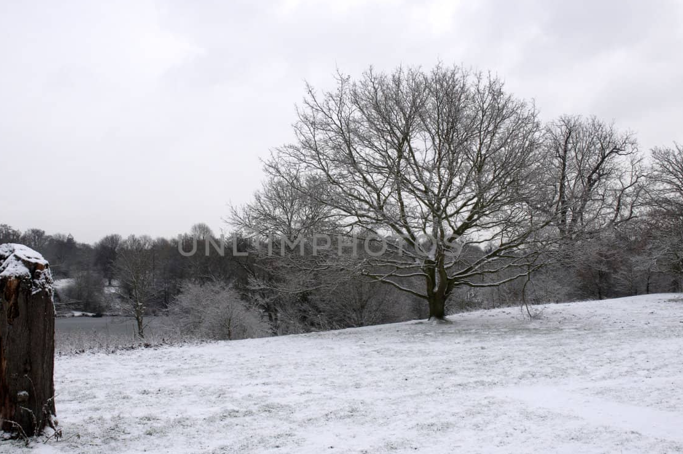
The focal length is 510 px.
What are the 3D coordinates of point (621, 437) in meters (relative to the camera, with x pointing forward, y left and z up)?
(4.76, -2.59, -1.95)

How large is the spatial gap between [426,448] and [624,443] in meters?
1.77

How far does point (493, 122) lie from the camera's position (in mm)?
15210

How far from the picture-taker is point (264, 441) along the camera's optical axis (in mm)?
4830

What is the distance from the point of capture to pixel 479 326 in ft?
49.5

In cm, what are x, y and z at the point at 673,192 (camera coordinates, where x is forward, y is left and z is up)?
(2610, -1647, 170)

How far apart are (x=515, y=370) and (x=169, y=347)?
8.11 meters

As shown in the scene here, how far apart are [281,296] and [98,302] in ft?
87.0

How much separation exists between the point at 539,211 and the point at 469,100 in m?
3.84

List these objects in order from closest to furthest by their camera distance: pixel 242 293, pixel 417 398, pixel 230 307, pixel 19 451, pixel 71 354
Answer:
pixel 19 451, pixel 417 398, pixel 71 354, pixel 230 307, pixel 242 293

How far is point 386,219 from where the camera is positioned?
47.9 feet

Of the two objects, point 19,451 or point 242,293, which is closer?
point 19,451

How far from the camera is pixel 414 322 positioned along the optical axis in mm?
17003

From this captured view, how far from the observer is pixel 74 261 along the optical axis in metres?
65.8

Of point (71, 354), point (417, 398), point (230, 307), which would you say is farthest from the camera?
point (230, 307)

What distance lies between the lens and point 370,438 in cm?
490

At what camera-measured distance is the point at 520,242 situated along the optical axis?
48.8 ft

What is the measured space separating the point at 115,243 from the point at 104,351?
230 feet

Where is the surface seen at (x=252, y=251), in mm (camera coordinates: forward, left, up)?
(17941, 3177, -898)

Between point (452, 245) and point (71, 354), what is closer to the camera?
point (71, 354)

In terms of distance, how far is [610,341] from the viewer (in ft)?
36.5

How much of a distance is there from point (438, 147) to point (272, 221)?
17.9 ft

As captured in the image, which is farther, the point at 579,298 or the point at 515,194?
the point at 579,298
